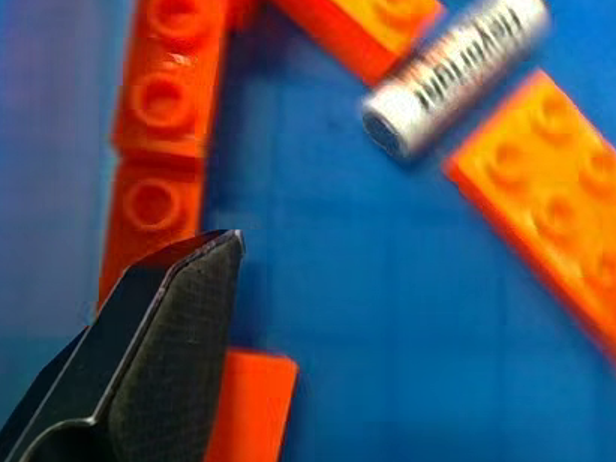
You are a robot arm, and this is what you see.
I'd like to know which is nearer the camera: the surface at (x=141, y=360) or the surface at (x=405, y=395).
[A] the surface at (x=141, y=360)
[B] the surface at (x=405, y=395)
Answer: A
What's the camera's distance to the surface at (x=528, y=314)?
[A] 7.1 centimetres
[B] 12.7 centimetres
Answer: B
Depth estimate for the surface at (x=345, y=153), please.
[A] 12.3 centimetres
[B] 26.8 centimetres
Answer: A
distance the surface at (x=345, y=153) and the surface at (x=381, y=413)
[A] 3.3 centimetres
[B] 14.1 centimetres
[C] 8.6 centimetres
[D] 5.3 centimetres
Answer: D
